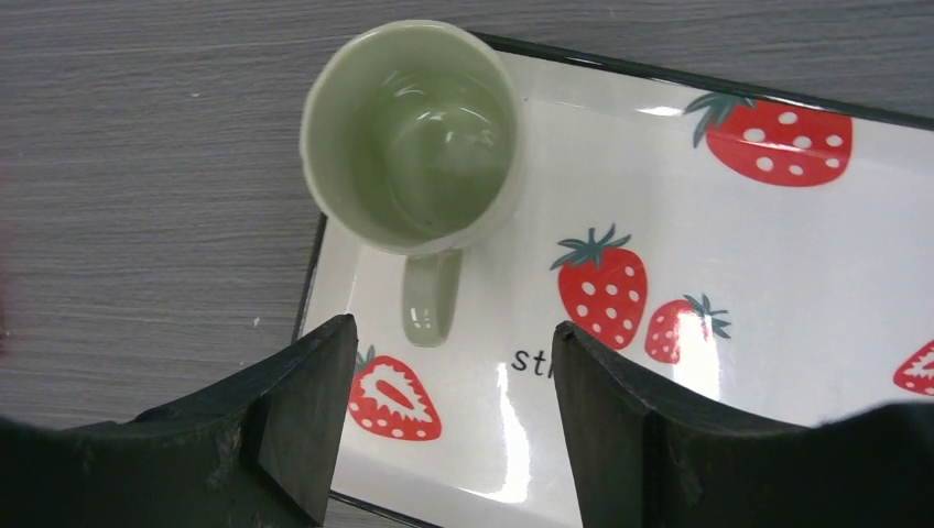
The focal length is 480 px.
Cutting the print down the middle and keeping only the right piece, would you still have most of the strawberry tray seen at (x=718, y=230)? yes
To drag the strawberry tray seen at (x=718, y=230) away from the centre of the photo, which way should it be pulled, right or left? right
